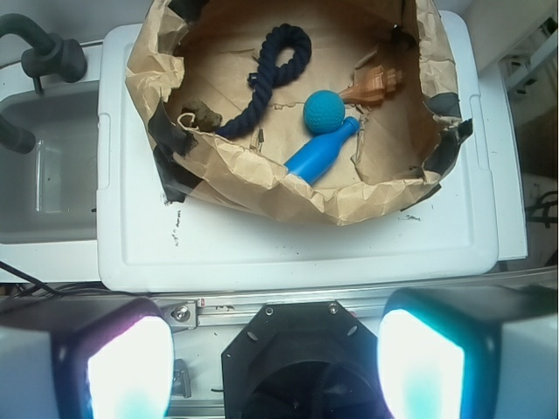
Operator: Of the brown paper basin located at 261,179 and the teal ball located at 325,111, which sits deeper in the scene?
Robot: The teal ball lies farther out.
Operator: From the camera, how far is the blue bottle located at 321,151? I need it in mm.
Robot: It's about 278 millimeters away.
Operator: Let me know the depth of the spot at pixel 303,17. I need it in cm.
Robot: Roughly 30 centimeters.
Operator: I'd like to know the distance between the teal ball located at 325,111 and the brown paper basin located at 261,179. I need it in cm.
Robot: Estimated: 13 centimeters.
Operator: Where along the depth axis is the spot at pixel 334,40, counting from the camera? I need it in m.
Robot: It's about 0.30 meters away.
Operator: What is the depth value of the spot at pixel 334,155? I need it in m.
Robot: Approximately 0.28 meters.
